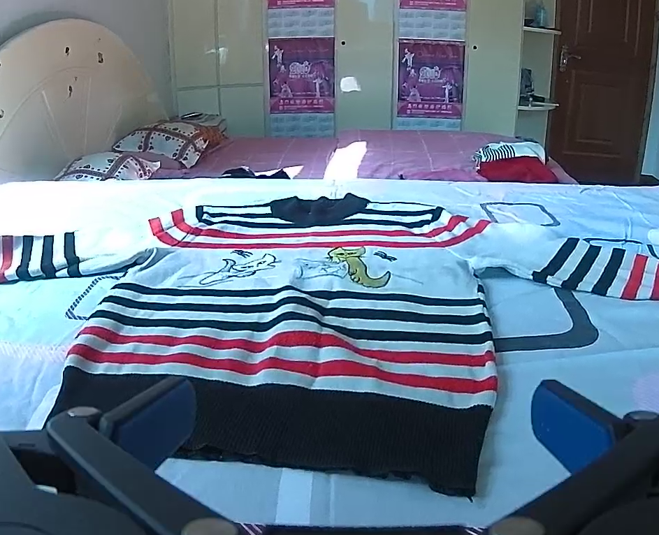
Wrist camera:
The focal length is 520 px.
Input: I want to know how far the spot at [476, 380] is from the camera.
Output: Looks like 42.7 cm.
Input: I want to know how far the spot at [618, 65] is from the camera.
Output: Looks like 307.1 cm.
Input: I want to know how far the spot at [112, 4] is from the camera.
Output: Looks like 210.0 cm.
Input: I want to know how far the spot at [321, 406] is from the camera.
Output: Looks like 40.4 cm.
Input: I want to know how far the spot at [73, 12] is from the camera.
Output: Looks like 179.1 cm.
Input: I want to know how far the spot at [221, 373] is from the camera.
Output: Looks like 44.8 cm.
